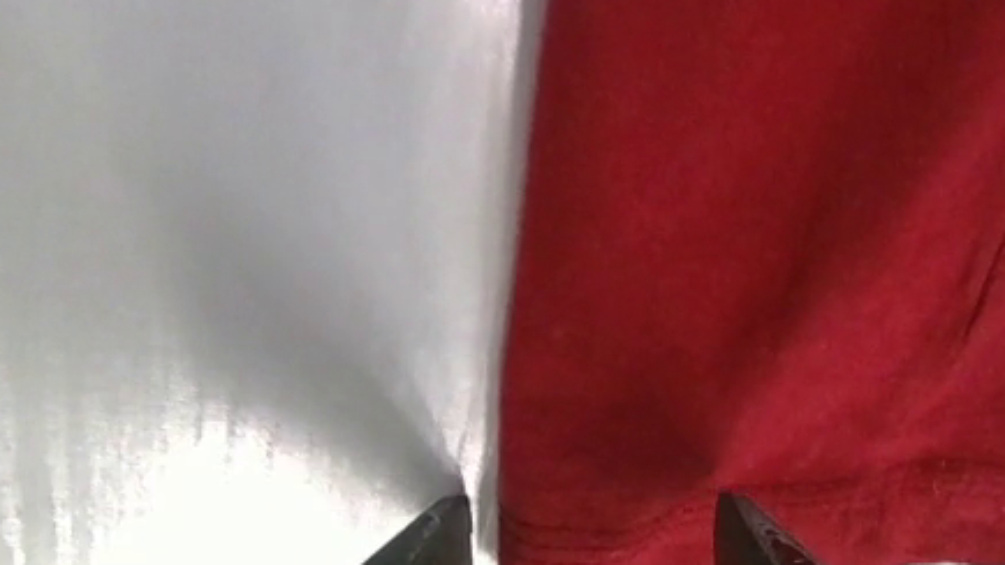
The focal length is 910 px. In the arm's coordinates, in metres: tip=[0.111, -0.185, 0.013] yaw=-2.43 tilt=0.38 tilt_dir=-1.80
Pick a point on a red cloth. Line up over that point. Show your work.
Red cloth: pixel (869, 193)
Spot straight below the gripper: (589, 501)
Gap right in the picture ≈ 0.044 m
Gap up in the picture ≈ 0.048 m
Picture right, in the arm's axes = (cos(yaw), sin(yaw)) = (cos(-2.43), sin(-2.43)) = (-0.757, -0.653)
Picture up, in the arm's axes = (-sin(yaw), cos(yaw)) = (0.653, -0.757)
Move = gap right · picture right + gap up · picture up = 0.044 · (-0.757, -0.653) + 0.048 · (0.653, -0.757) = (-0.002, -0.065) m
Goal = tip + move = (0.111, -0.185) + (-0.002, -0.065) = (0.109, -0.250) m
Distance to move = √((-0.002)² + (-0.065)²) = 0.065 m
Already lined up (within 0.02 m)? 0.065 ≥ 0.02, so no
